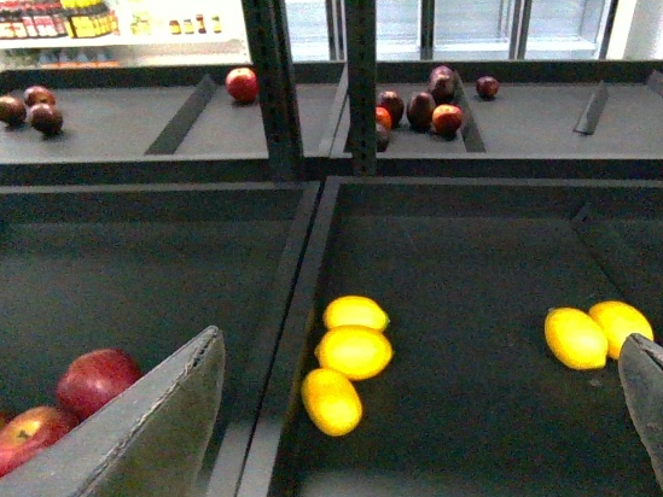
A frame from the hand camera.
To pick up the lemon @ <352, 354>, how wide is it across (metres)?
roughly 0.084 m
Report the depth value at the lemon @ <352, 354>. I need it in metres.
roughly 0.571 m
